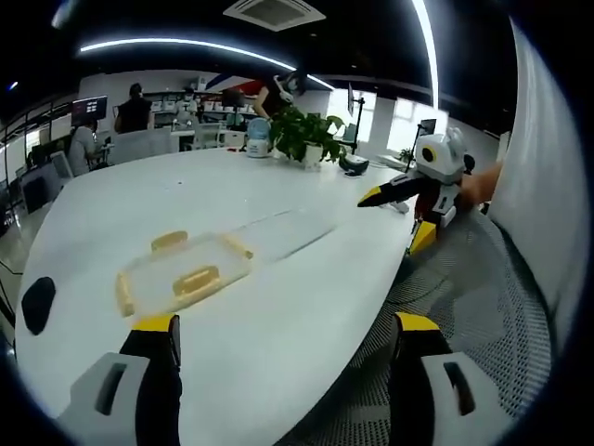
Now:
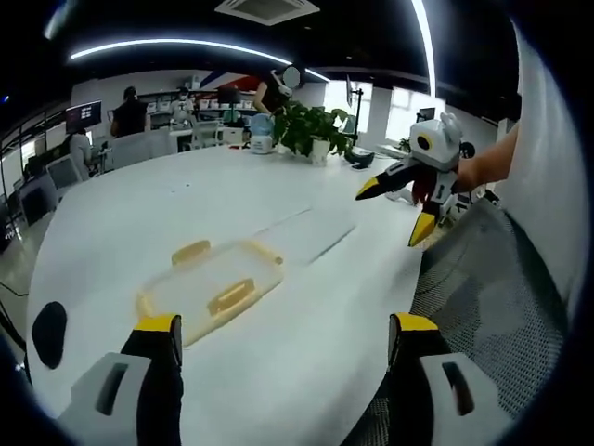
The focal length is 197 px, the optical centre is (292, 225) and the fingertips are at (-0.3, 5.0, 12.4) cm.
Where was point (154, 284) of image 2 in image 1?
[134, 267]
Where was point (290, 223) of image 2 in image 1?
[269, 222]
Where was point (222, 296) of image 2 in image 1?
[186, 279]
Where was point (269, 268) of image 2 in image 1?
[238, 260]
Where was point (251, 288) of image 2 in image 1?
[216, 276]
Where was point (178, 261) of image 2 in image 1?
[158, 247]
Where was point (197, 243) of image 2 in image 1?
[175, 233]
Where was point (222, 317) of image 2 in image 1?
[186, 299]
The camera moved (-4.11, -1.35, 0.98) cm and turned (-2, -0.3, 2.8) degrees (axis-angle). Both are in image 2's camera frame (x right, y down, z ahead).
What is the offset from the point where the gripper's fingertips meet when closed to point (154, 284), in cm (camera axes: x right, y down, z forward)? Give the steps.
In image 1: (134, 267)
Lens distortion: too large to triangulate
Estimated depth ≈ 20.5 cm
Right of the camera ≈ -18.3 cm
Down from the camera ≈ 7.9 cm
From the fingertips = (right, down, depth) - fingertips = (-18.3, 7.9, 20.5) - (-0.3, 5.0, 12.4) = (-18.0, 2.9, 8.1) cm
Is that point where the fingertips would close? no
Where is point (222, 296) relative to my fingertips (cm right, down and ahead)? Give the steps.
In image 1: (186, 279)
Lens distortion: too large to triangulate
Estimated depth ≈ 17.7 cm
Right of the camera ≈ -7.0 cm
Down from the camera ≈ 7.1 cm
From the fingertips = (right, down, depth) - fingertips = (-7.0, 7.1, 17.7) - (-0.3, 5.0, 12.4) = (-6.7, 2.1, 5.3) cm
Is that point where the fingertips would close? no
